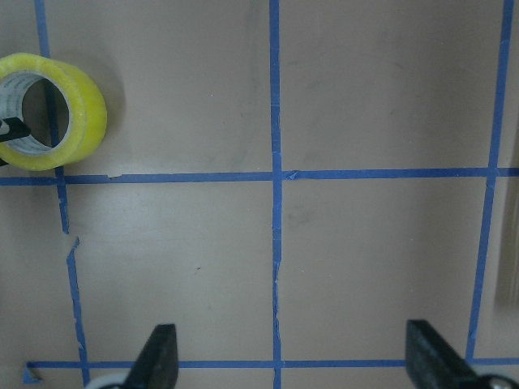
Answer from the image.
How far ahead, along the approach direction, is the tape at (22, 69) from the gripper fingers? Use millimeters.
207 millimeters
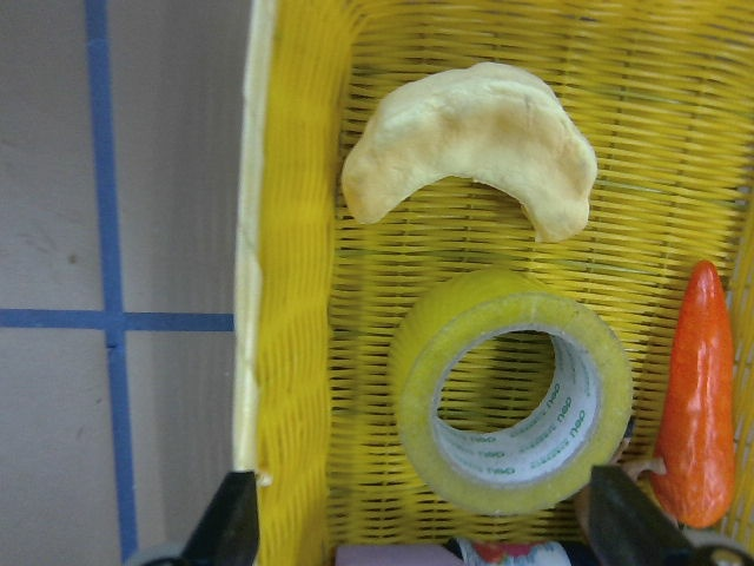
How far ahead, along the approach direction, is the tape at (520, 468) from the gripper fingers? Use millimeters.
110 millimeters
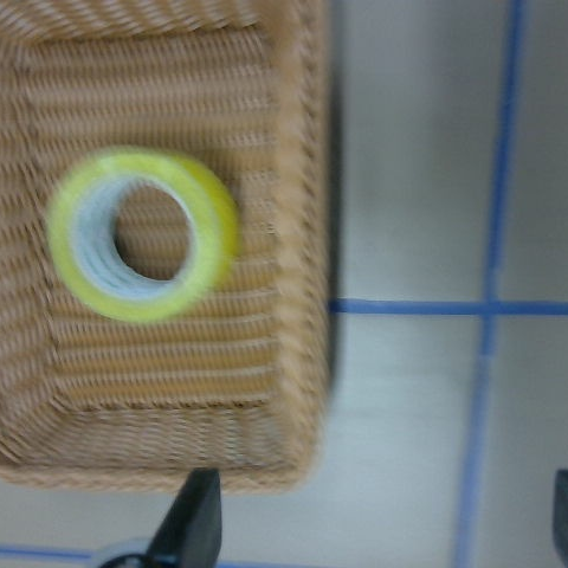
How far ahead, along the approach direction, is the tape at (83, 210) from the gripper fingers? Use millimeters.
194 millimeters
